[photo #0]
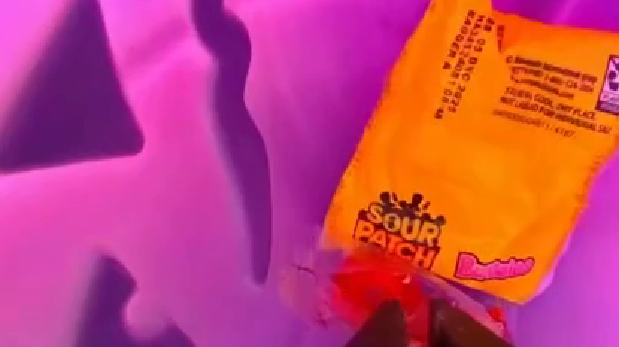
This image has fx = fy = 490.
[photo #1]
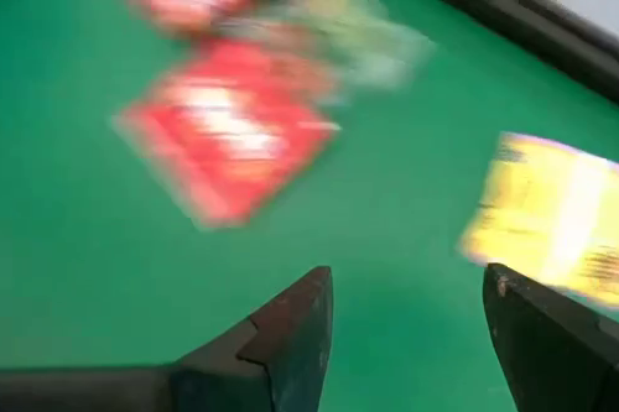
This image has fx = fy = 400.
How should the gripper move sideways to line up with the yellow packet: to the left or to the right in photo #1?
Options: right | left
right

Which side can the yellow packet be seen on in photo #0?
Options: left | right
right

